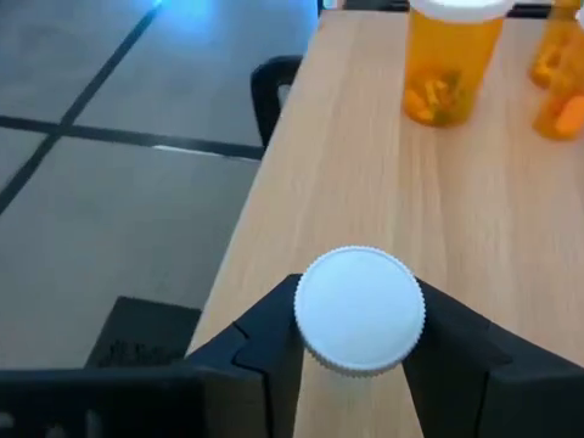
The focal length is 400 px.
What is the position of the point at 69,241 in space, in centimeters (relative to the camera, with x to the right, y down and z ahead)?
(-74.0, 7.6, 134.8)

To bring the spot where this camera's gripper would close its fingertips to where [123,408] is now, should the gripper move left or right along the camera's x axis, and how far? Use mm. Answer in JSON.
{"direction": "left", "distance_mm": 31}

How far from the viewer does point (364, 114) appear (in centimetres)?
20.2

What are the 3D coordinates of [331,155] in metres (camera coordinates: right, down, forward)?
(0.019, -0.030, 0.188)

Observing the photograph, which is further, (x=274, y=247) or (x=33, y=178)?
(x=33, y=178)

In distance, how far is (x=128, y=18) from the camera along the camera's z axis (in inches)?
81.90

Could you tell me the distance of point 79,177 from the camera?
4.951 feet

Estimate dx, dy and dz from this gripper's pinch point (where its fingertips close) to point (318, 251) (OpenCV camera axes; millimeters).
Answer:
(-5, -7, 50)

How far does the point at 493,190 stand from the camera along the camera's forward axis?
16.7 cm

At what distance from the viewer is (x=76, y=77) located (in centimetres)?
185.2

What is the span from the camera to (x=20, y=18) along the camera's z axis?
2.205 meters

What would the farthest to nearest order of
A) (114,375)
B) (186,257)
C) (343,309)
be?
(186,257) → (343,309) → (114,375)

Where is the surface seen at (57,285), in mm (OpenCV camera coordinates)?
(-730, 208, 1260)

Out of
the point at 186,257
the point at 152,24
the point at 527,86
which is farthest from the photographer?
the point at 152,24

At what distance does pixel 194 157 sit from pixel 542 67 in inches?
55.06

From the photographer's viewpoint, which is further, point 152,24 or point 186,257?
point 152,24

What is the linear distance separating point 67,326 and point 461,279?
1291 millimetres

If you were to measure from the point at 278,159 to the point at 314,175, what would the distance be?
0.068ft

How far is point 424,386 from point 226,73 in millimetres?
1838

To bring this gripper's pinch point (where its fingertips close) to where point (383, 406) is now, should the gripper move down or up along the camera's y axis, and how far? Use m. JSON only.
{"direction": "down", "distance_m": 0.040}

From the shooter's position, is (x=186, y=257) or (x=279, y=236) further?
(x=186, y=257)

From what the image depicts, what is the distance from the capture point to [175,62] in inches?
72.75

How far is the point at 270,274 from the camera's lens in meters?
0.156

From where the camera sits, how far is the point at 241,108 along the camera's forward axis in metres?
1.620

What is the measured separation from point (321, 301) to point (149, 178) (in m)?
1.499

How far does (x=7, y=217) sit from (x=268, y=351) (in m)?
1.701

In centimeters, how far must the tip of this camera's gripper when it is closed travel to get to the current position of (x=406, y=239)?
6.0
